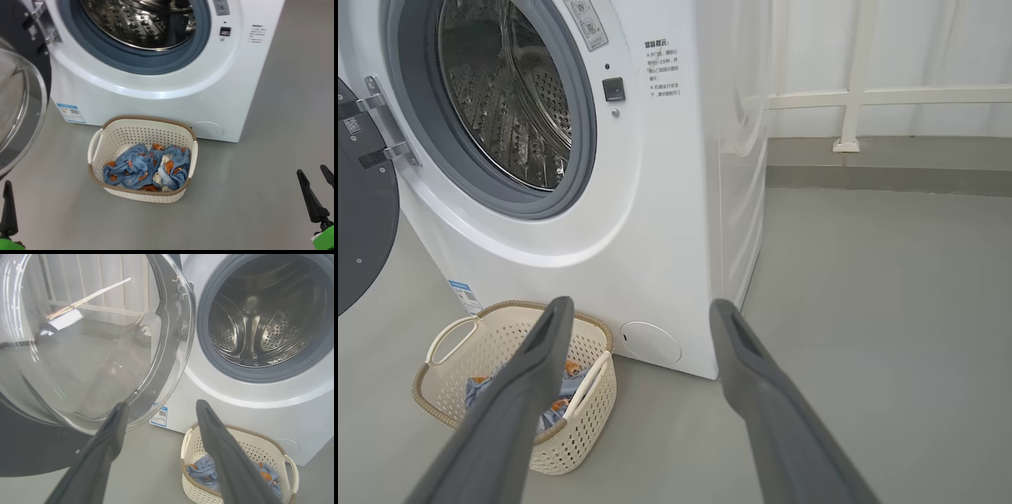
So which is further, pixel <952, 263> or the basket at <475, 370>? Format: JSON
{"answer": "pixel <952, 263>"}
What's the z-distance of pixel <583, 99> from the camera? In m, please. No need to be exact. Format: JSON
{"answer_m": 0.36}
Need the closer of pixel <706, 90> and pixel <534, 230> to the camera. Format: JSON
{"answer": "pixel <706, 90>"}
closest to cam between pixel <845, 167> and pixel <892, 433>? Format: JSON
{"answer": "pixel <892, 433>"}
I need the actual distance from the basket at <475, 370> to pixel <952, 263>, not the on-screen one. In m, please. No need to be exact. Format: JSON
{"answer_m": 0.94}
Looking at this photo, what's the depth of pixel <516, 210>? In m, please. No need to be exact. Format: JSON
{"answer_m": 0.50}
